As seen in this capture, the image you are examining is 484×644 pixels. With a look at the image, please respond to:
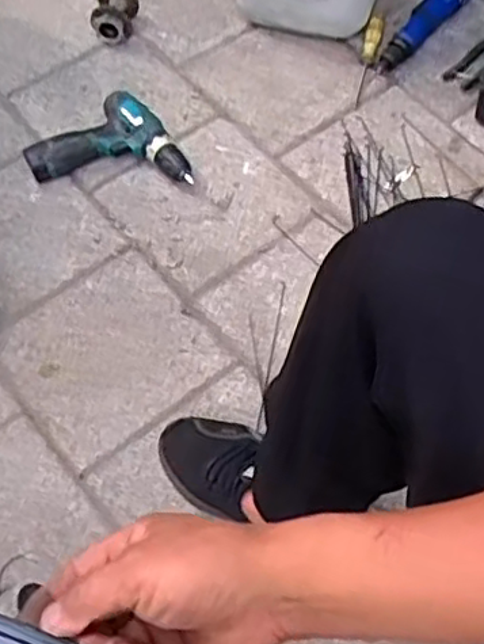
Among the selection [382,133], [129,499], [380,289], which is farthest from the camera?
[382,133]

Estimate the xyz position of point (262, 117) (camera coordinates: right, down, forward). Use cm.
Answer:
(3.3, -31.2, 120.5)

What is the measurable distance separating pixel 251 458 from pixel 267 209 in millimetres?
427

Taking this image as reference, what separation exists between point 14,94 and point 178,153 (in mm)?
306

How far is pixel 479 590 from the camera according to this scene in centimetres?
37.6

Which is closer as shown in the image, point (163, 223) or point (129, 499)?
point (129, 499)

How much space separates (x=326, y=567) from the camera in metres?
0.40

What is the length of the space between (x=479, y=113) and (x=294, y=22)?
326 mm

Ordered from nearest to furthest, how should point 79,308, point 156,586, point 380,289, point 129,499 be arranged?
point 156,586 → point 380,289 → point 129,499 → point 79,308

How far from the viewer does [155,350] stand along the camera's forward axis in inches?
40.52

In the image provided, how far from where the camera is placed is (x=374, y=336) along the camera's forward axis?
504mm

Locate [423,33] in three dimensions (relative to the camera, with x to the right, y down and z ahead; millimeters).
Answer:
(296, -468, 1261)

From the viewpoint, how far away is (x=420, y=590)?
38.4cm

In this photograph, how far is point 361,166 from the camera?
114.9 centimetres

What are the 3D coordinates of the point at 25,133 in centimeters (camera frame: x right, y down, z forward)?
(-32.4, -28.3, 121.6)

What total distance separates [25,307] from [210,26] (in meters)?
0.57

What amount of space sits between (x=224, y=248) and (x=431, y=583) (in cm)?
76.8

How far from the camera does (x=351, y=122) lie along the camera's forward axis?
119.1 centimetres

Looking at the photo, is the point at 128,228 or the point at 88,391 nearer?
the point at 88,391

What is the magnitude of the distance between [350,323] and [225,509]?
41.0 cm

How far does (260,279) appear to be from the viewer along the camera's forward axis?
107.3cm

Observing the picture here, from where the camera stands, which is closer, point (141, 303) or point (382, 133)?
point (141, 303)

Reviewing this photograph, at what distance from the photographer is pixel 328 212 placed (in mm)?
1115
